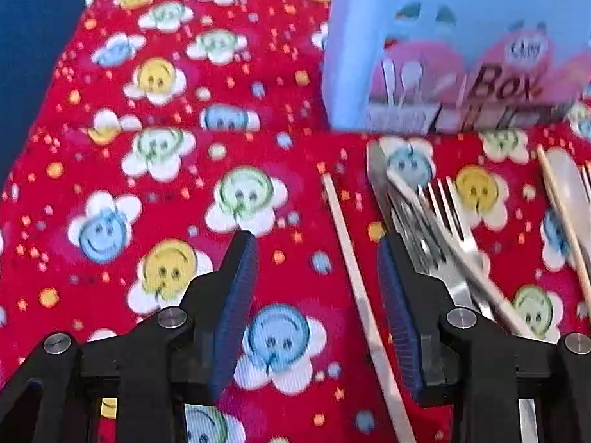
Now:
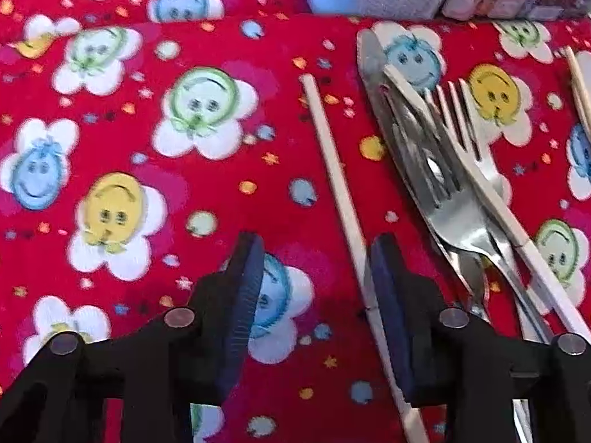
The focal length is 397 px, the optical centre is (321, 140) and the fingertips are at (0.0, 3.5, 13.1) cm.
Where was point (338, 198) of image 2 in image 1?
[348, 267]
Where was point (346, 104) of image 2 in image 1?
[356, 198]
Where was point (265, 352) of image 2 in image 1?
[285, 384]
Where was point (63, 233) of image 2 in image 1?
[123, 282]
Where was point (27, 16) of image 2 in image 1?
[96, 108]
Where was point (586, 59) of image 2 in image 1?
[556, 156]
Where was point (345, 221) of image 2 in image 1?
[354, 285]
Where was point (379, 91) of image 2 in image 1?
[382, 189]
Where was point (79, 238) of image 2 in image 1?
[138, 287]
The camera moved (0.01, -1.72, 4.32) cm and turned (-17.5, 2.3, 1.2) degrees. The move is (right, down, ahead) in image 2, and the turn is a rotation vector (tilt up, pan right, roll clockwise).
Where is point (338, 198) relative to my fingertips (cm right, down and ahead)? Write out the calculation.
Same point in image 1: (348, 267)
Lens distortion: too large to triangulate
Depth by eye ≈ 13.6 cm
Right of the camera = (x − centre x) × depth ÷ focal length = (338 − 321) × 13.6 ÷ 397 = 0.6 cm
Down from the camera = (y − centre y) × depth ÷ focal length = (198 − 140) × 13.6 ÷ 397 = 2.0 cm
From the fingertips = (right, down, depth) − fingertips = (0.6, 2.0, 13.6) − (0.0, 3.5, 13.1) = (0.6, -1.5, 0.5) cm
Between the fingers? maybe
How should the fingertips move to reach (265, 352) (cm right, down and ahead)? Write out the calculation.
Same point in image 1: (285, 384)
Lens distortion: too large to triangulate
Depth by eye ≈ 11.6 cm
Right of the camera ≈ -1.8 cm
Down from the camera ≈ 7.0 cm
From the fingertips = (right, down, depth) − fingertips = (-1.8, 7.0, 11.6) − (0.0, 3.5, 13.1) = (-1.8, 3.5, -1.5) cm
Between the fingers? no
